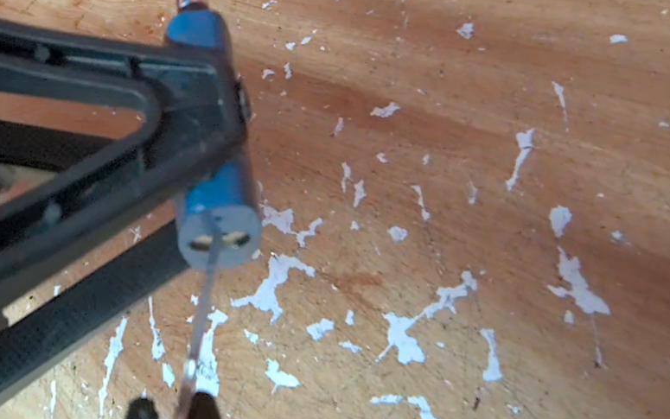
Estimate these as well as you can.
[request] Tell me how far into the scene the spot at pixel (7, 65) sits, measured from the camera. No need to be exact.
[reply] 8 cm
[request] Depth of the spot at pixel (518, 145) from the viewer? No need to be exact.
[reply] 23 cm
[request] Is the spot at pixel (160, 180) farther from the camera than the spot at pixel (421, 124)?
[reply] no
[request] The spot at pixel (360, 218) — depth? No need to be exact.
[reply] 24 cm
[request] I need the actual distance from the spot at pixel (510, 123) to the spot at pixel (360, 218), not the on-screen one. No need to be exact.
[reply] 6 cm
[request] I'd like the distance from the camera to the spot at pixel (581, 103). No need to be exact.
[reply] 23 cm
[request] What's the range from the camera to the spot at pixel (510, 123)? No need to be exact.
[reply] 24 cm
